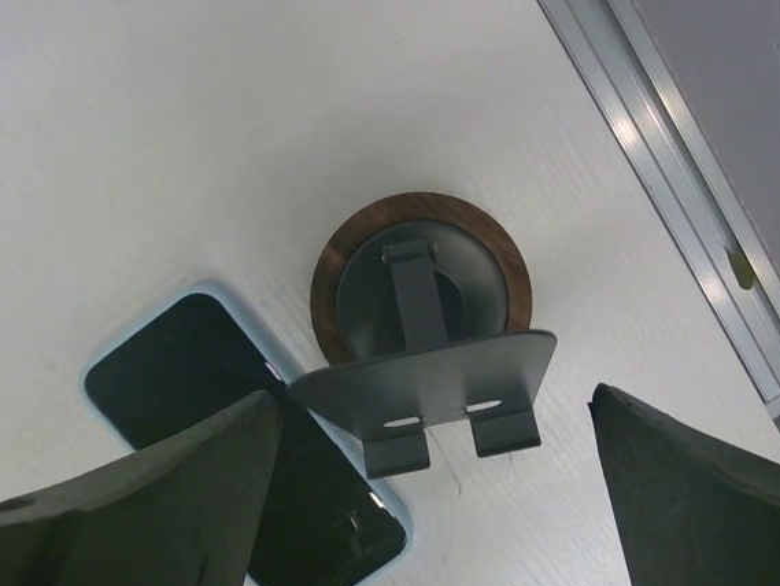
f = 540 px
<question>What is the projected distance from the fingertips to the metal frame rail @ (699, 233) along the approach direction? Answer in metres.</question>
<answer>Roughly 0.108 metres.</answer>
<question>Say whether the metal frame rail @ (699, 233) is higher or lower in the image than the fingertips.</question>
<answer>Higher.</answer>
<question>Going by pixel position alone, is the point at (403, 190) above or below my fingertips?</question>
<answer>Above.</answer>
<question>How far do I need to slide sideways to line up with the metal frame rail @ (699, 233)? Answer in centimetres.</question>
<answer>11.9 centimetres right.</answer>
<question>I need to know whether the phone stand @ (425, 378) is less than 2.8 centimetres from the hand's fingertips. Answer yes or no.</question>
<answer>Yes.</answer>
